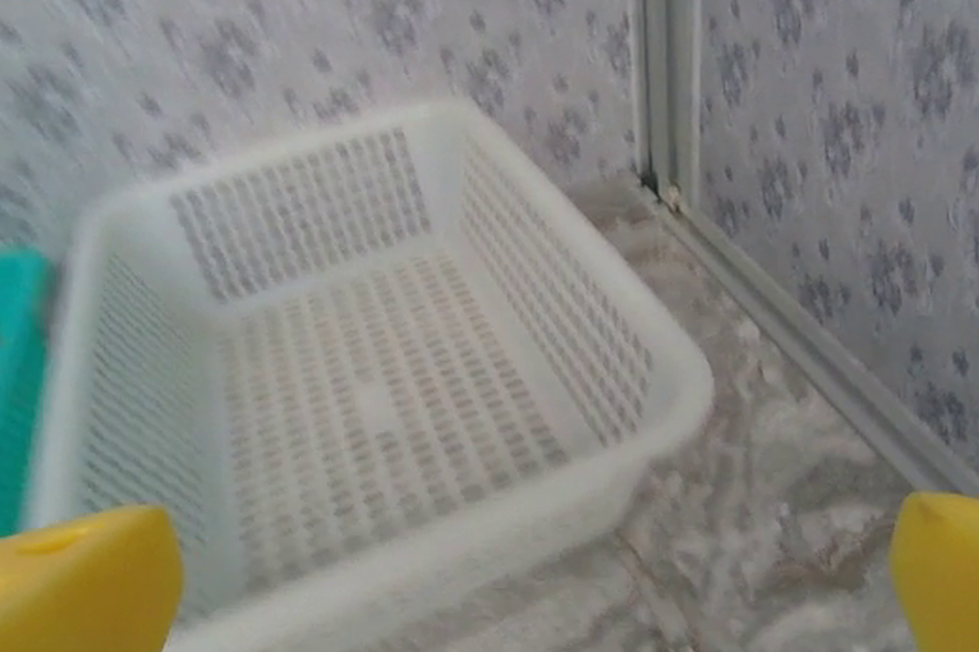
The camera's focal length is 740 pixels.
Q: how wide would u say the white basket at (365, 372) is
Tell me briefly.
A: From the image, the width of the white basket at (365, 372) is estimated at 0.269 m.
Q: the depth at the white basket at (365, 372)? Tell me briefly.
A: In this image, the depth of the white basket at (365, 372) is roughly 0.459 m.
